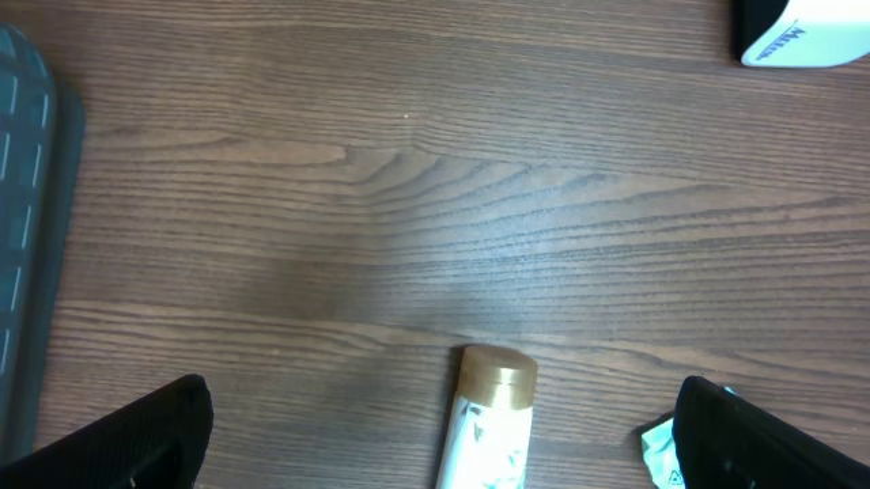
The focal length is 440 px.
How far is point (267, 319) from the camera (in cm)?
30.2
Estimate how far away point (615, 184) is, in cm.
31.6
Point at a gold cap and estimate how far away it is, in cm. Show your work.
Location: (496, 372)
Endpoints: (461, 371), (535, 384)
Size in the image = sqrt((535 - 461)**2 + (384 - 371)**2) = 75 px
Real size ~ 4.5 cm
Depth = focal length * real size / size in the image = 440 * 4.5 / 75 = 26.4 cm
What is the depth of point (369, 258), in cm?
30.7
